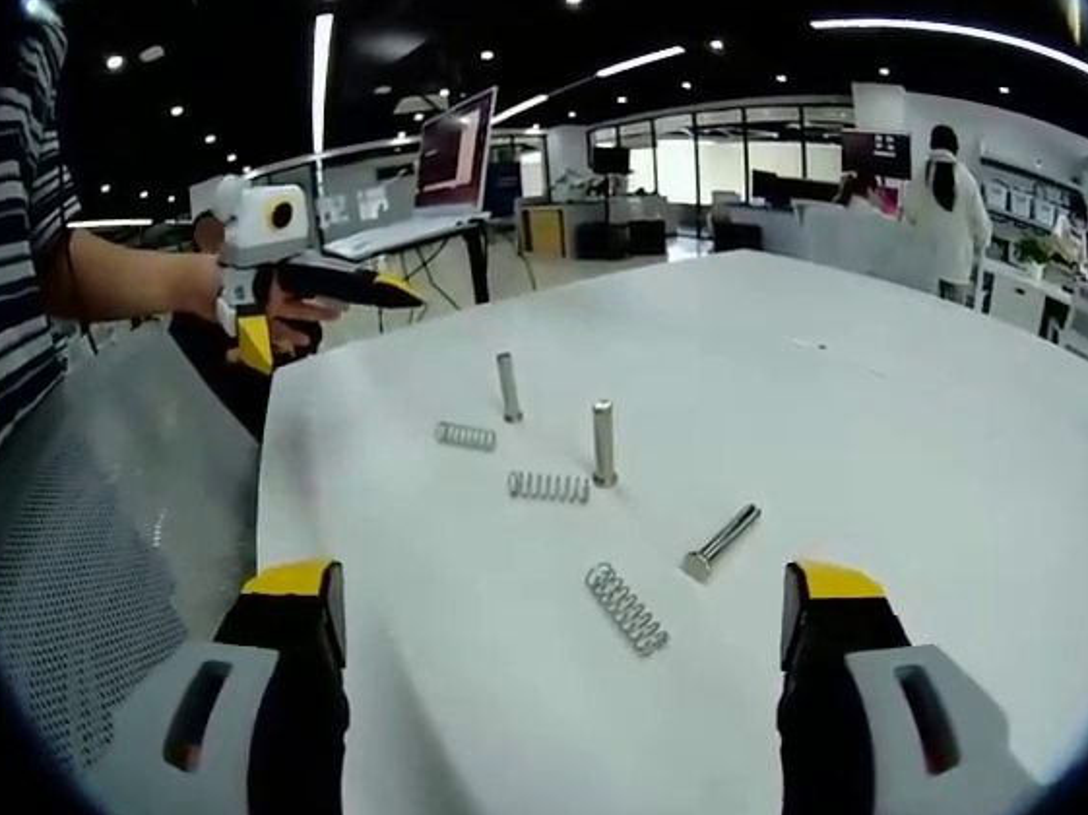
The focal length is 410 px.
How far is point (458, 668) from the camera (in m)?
0.15
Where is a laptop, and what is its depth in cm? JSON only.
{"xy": [452, 156], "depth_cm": 70.8}
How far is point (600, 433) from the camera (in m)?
0.24
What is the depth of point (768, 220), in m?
3.95
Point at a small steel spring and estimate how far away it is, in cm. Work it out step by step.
Pixel: (540, 486)
Opposite edges: (508, 483), (589, 491)
Apparent size = √((589 − 508)² + (491 − 483)²) = 81 px
True size ≈ 5.4 cm
Depth = focal length × true size / apparent size = 410 × 5.4 / 81 = 27.3 cm
